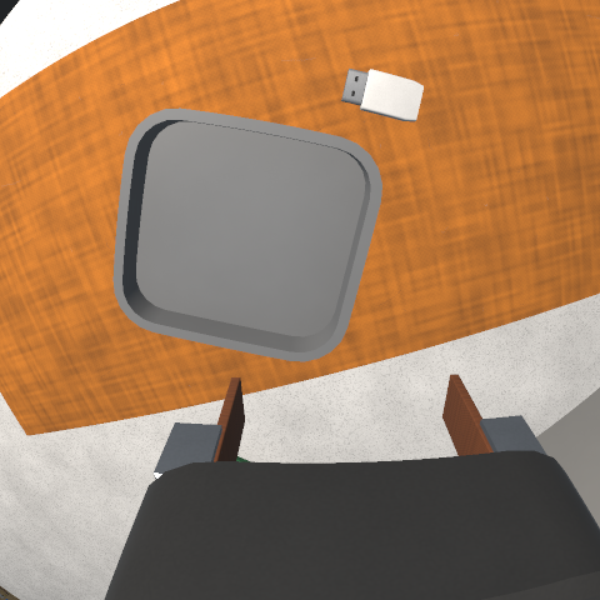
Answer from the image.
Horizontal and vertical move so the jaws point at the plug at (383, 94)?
right by 27 mm, then up by 108 mm
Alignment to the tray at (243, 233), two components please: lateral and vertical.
left by 52 mm, then up by 27 mm
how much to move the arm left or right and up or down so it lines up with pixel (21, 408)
left by 264 mm, then down by 117 mm
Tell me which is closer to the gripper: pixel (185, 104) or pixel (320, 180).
pixel (320, 180)
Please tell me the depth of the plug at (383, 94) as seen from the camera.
~205 mm
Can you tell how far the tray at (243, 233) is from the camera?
~239 mm
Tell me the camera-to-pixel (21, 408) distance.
~294 mm
